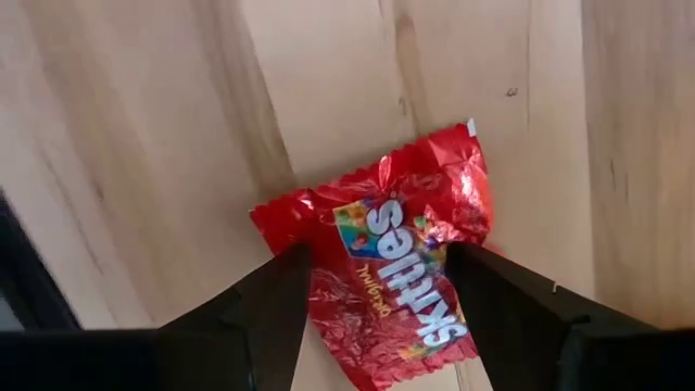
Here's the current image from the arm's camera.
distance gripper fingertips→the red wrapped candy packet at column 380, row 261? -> 5 millimeters
